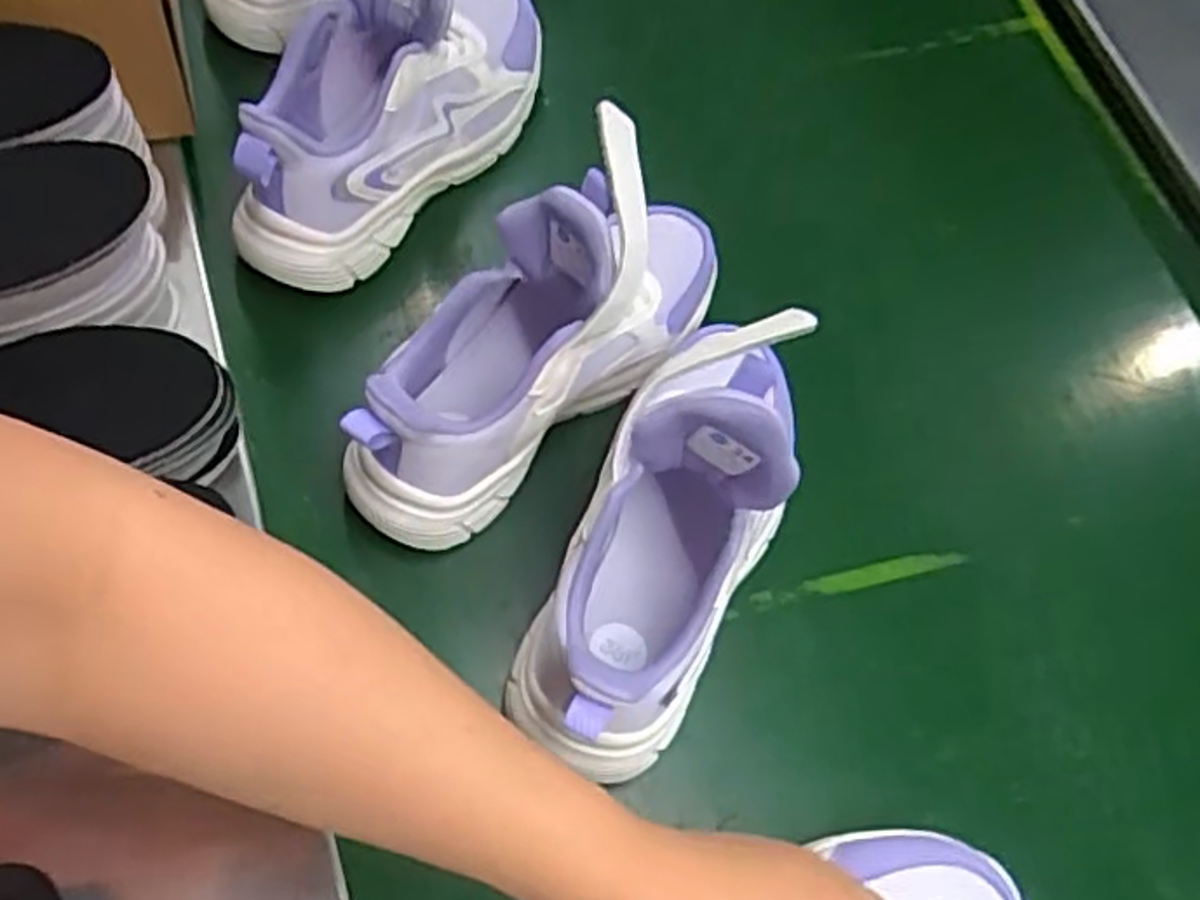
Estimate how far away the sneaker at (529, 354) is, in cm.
48.2
